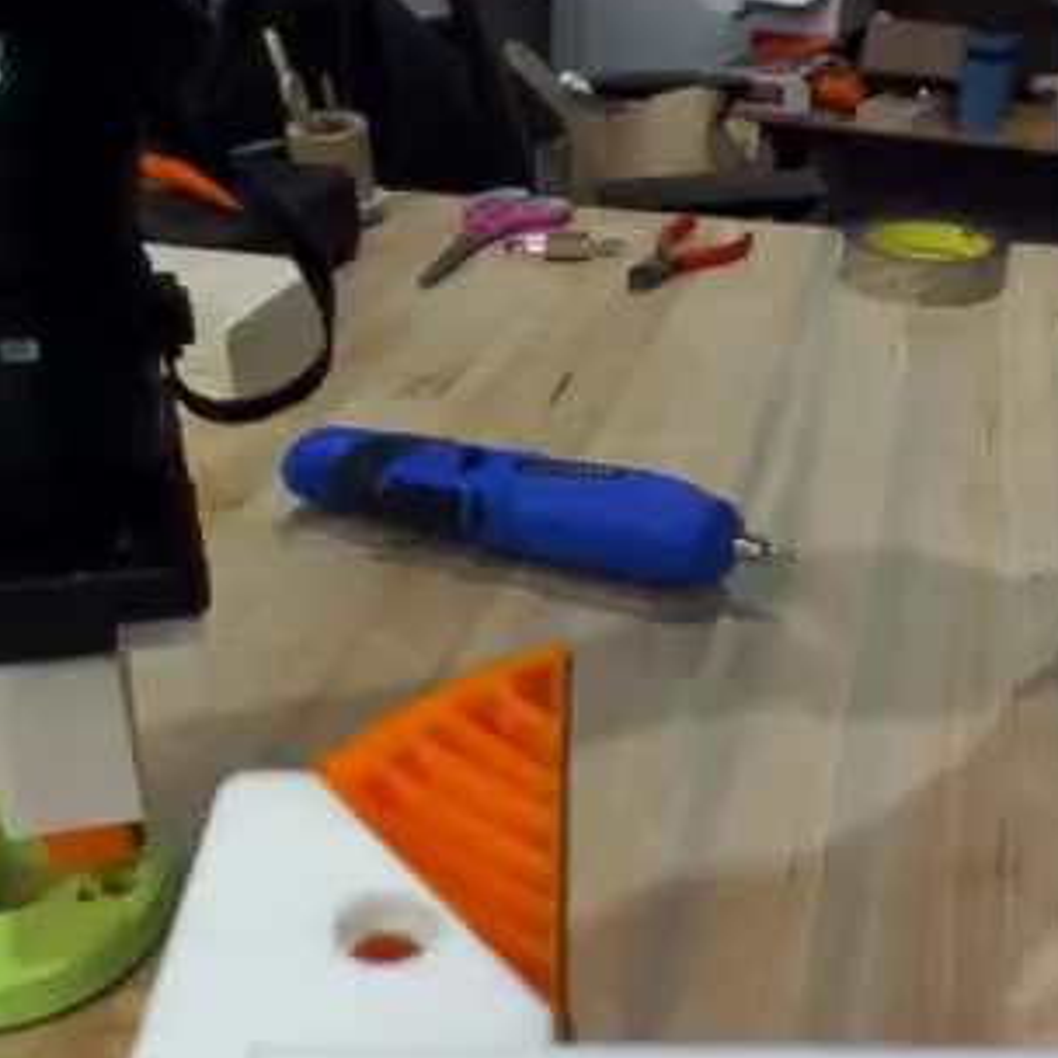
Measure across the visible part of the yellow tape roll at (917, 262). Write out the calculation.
Actual size ≈ 10.2 cm
Edge pixels: (842, 253), (1004, 271)
Size in the image = √((1004 − 842)² + (271 − 253)²) = 163 px
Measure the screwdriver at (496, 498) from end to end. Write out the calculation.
Actual size ≈ 21.4 cm
Edge pixels: (288, 456), (769, 553)
Size in the image = √((769 − 288)² + (553 − 456)²) = 491 px
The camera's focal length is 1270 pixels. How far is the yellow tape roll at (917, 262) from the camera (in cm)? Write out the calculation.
Depth = focal length × actual size / size in the image = 1270 × 10.2 / 163 = 79.5 cm
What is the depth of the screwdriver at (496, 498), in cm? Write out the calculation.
Depth = focal length × actual size / size in the image = 1270 × 21.4 / 491 = 55.4 cm
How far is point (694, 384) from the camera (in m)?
0.699
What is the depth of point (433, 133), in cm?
151.5
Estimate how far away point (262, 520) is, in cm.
57.3
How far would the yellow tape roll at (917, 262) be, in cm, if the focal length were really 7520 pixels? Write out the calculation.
Depth = focal length × actual size / size in the image = 7520 × 10.2 / 163 = 470.6 cm
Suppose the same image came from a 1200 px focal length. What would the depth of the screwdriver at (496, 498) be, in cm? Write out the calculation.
Depth = focal length × actual size / size in the image = 1200 × 21.4 / 491 = 52.3 cm
